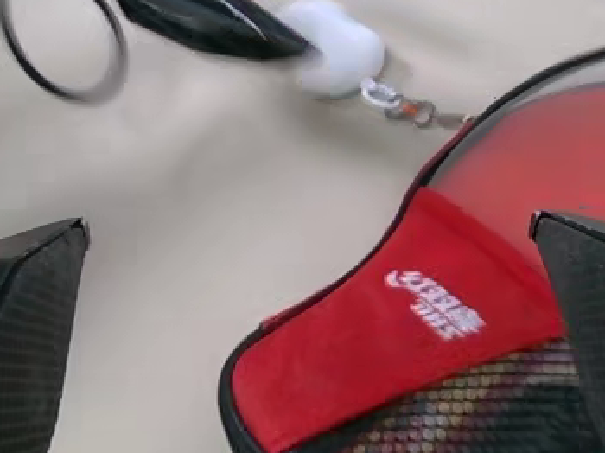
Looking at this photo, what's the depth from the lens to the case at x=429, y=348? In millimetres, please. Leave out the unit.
232

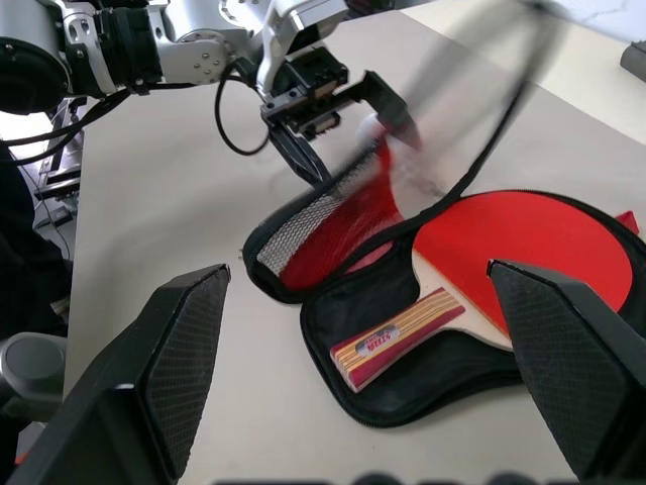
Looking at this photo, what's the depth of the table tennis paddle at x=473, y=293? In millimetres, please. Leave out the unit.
292

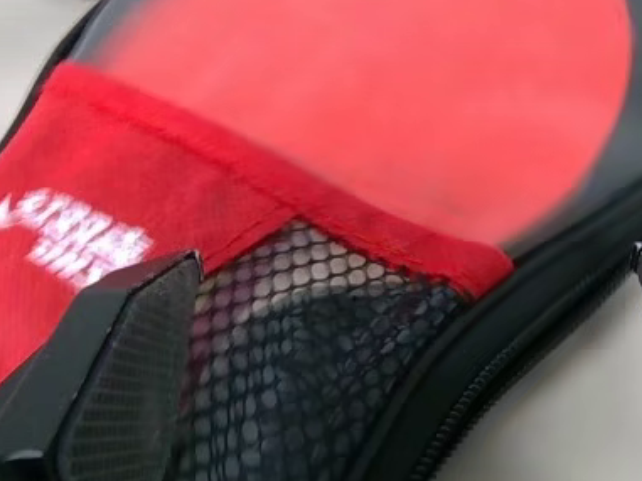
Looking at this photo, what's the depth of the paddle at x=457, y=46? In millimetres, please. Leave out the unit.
174

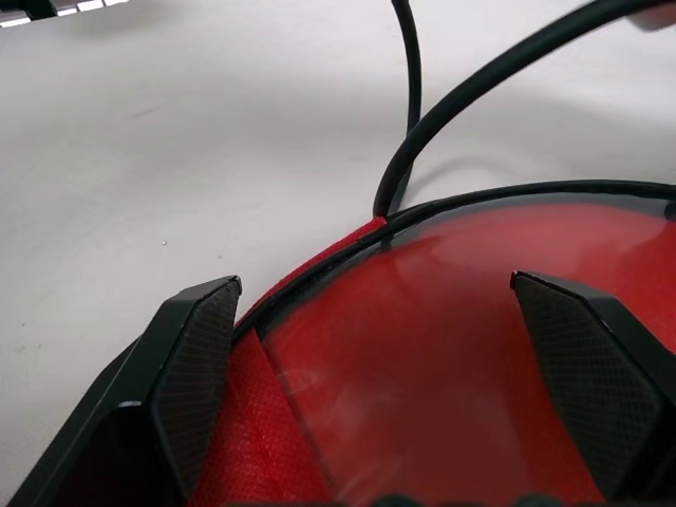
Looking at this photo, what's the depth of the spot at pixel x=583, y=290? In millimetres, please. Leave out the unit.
79

